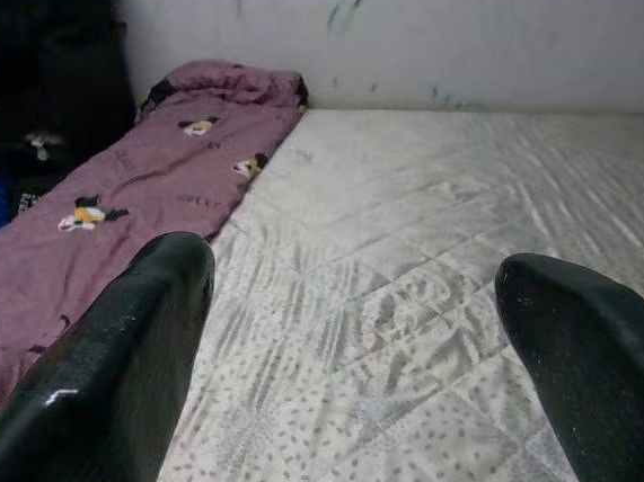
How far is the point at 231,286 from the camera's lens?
70.8cm

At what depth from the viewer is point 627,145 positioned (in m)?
1.106

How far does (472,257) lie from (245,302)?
1.205 feet

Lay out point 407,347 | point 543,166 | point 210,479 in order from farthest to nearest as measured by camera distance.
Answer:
point 543,166
point 407,347
point 210,479

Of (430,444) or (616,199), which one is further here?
(616,199)

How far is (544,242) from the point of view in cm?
77.0

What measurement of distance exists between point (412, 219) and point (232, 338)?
40.7 centimetres

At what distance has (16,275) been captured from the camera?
2.381ft

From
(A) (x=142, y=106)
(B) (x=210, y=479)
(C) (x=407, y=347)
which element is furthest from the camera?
(A) (x=142, y=106)

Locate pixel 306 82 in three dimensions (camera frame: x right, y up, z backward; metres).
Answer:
(-0.048, 0.485, -1.410)

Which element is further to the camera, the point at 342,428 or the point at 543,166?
the point at 543,166

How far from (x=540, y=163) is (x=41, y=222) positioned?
1.046 m

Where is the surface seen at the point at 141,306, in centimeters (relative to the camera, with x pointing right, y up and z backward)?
(-2.7, -1.0, -7.0)

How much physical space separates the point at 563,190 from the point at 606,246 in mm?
203

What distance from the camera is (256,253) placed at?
77.8 centimetres

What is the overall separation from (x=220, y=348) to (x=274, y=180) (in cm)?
49.0

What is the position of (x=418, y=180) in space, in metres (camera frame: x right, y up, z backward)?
(0.207, 0.128, -0.980)

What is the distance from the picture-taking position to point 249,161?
1.041 meters

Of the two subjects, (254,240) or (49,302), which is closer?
(49,302)

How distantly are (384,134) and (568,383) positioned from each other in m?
1.183

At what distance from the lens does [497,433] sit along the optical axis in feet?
1.574

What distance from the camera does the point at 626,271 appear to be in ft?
2.284

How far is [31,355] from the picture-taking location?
56.5 centimetres
